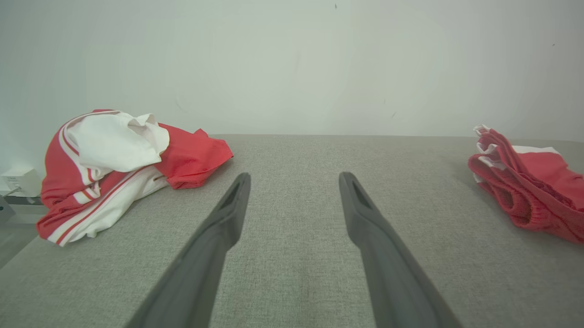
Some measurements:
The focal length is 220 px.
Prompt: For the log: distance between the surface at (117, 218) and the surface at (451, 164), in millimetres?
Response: 480 millimetres.

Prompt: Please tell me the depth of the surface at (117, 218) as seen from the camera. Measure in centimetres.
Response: 25.8 centimetres.

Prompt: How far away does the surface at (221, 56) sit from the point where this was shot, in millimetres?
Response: 538 millimetres.

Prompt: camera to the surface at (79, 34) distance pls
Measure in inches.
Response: 20.0 inches.

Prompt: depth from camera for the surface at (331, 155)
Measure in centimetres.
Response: 37.2 centimetres.

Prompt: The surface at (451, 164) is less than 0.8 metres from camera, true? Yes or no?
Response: Yes.

